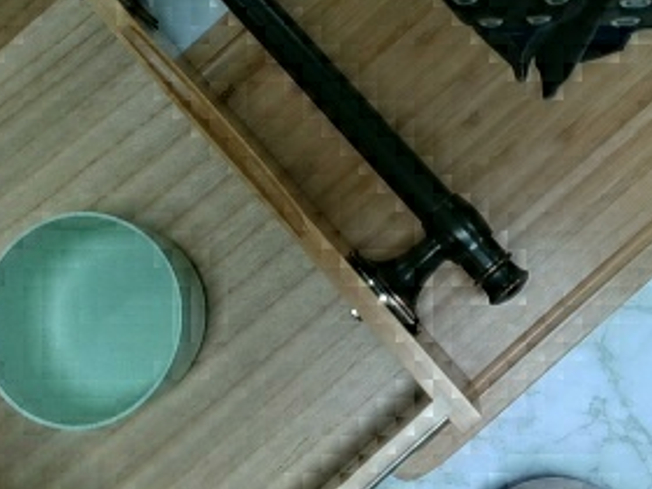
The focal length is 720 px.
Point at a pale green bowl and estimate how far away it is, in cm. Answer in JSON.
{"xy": [84, 317], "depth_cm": 41.5}
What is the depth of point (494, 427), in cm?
42.7
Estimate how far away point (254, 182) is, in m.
0.342
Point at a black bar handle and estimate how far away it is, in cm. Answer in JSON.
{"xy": [348, 117], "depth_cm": 36.7}
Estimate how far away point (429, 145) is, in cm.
43.6
